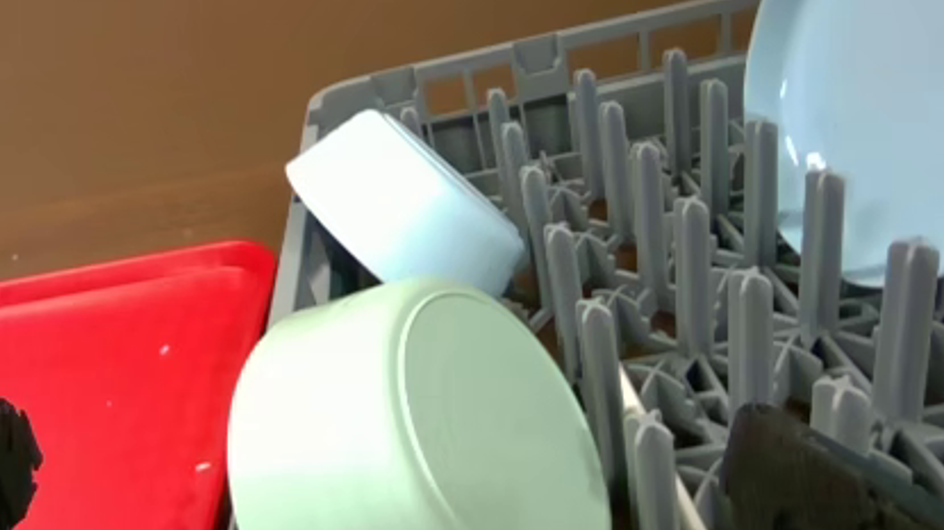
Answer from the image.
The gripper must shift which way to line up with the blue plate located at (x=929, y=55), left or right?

Right for the blue plate located at (x=929, y=55).

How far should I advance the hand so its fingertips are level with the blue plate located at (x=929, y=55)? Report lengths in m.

About 0.224 m, forward only.

